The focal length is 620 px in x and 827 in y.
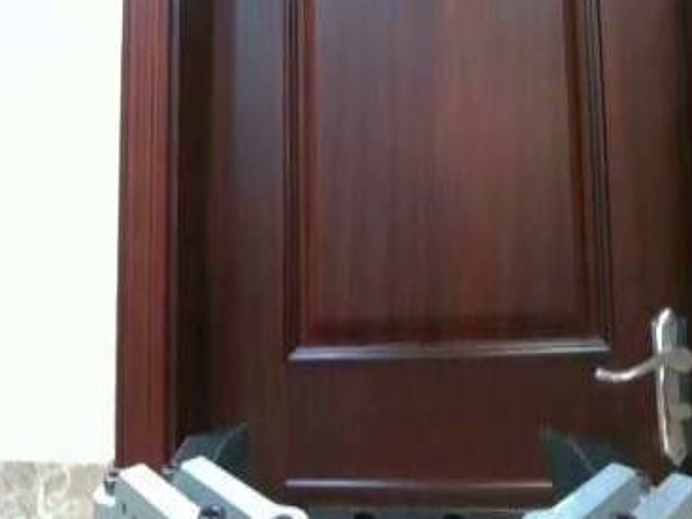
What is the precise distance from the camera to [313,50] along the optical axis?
0.902m

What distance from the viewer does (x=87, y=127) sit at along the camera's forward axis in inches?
34.44

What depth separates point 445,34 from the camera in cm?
87.2

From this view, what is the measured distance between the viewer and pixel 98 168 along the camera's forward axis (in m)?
0.868

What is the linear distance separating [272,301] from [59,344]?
0.976ft

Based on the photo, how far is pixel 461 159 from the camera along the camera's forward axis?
856 mm

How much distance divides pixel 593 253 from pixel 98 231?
0.680m

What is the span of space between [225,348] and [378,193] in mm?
276

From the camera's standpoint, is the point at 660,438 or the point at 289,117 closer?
the point at 660,438

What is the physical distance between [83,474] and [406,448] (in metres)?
0.433

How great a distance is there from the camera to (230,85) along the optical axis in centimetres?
91.6

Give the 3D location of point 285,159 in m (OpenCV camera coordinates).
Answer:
(-0.086, -0.110, 0.897)

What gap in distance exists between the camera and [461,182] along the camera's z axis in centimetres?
85.4

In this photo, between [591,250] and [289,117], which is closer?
[591,250]

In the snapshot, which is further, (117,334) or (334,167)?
(334,167)

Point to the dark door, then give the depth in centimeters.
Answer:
[440, 119], 86.5 centimeters

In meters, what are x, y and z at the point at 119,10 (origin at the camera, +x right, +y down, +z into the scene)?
(-0.321, -0.267, 0.874)

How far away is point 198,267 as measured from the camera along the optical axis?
87.1 cm
